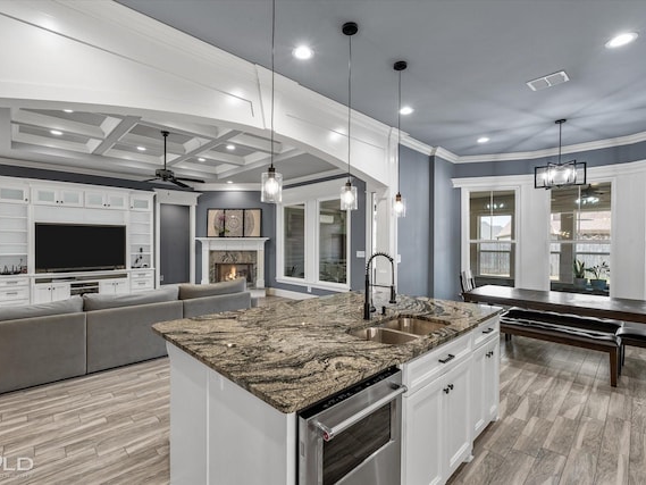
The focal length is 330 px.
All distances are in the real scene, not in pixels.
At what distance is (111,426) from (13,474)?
58 cm

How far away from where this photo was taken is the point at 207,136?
4.74 metres

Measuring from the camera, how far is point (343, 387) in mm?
1235

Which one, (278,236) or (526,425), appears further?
(278,236)

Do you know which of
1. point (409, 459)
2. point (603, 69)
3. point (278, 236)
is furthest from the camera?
point (278, 236)

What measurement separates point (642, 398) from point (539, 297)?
131 cm

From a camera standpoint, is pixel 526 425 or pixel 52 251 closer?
pixel 526 425

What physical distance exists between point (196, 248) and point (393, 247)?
5.48 meters

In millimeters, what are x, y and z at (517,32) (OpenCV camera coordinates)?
(1490, -1614, 2580)

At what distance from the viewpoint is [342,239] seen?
22.5 ft

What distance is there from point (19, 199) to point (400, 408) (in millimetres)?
7466

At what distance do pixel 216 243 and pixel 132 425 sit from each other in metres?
5.99

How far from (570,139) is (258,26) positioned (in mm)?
5051

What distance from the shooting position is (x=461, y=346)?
2048 millimetres

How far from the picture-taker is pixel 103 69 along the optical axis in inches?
88.9

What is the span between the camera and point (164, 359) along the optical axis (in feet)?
12.8

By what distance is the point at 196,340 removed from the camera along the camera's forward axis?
1717 millimetres

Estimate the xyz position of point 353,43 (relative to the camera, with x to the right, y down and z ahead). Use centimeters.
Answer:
(25, -161, 270)

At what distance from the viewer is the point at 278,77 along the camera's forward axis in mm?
3190

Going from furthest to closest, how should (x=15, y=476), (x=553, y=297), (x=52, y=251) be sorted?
(x=52, y=251), (x=553, y=297), (x=15, y=476)

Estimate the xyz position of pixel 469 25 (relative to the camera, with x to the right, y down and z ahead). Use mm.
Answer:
(1087, -1612, 2491)

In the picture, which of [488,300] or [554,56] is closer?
[554,56]

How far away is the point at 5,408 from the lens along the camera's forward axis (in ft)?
8.93
